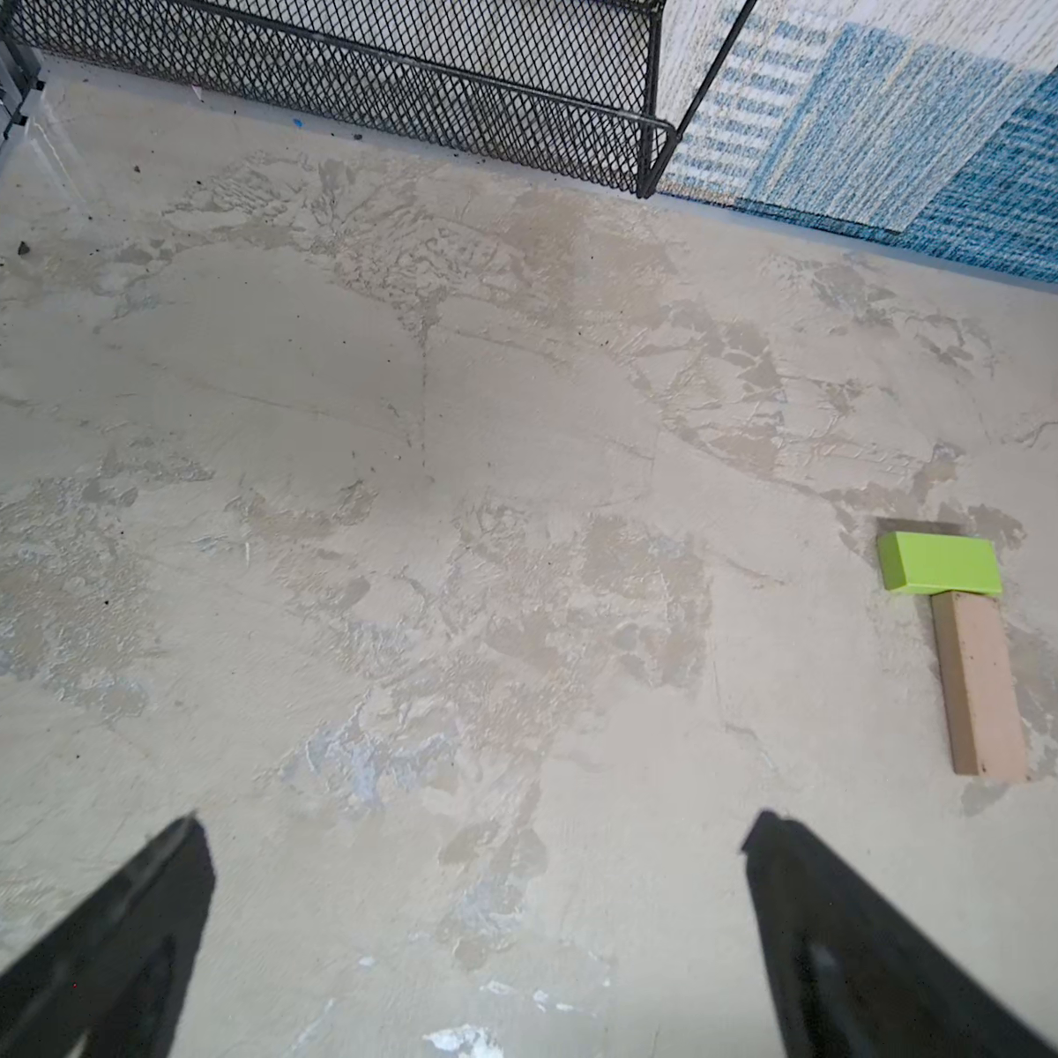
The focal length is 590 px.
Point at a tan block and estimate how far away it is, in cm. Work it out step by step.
Position in the image: (988, 736)
Edges: (944, 692), (1013, 683)
Size in the image = √((1013 - 944)² + (692 - 683)²) = 70 px
Physical size ≈ 3.6 cm
Distance from the camera = focal length × physical size / size in the image = 590 × 3.6 / 70 = 30.3 cm
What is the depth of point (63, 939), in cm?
6.9
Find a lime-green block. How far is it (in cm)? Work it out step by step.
Position in the image: (929, 563)
Edges: (880, 562), (997, 564)
Size in the image = √((997 - 880)² + (564 - 562)²) = 117 px
Physical size ≈ 6.5 cm
Distance from the camera = focal length × physical size / size in the image = 590 × 6.5 / 117 = 32.8 cm
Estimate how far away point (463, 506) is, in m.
0.310
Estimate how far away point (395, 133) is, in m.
0.379
